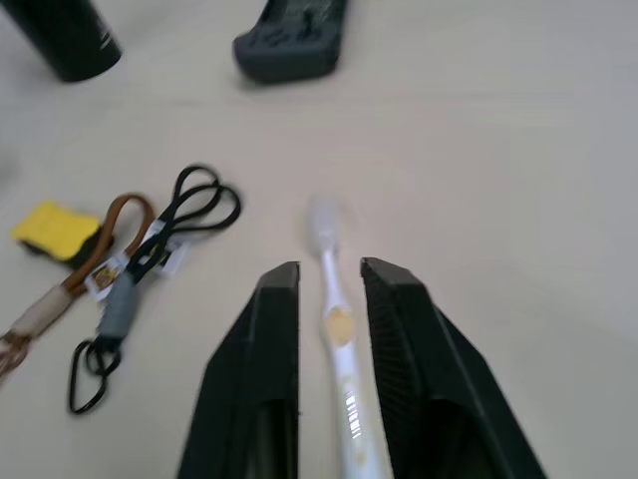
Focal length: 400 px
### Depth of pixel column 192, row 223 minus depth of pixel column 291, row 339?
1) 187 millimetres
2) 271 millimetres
1)

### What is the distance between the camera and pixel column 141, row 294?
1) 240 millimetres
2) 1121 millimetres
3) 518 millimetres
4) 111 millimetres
1)

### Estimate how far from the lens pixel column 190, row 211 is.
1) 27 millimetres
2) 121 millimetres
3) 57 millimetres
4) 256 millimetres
4)

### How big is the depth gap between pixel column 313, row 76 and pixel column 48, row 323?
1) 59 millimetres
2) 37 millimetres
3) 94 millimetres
3)

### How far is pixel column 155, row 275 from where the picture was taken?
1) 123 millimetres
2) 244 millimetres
2)

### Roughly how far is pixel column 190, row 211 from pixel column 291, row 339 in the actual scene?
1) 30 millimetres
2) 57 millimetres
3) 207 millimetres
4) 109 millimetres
3)

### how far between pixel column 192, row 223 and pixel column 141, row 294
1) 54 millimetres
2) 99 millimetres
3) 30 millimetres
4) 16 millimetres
1)

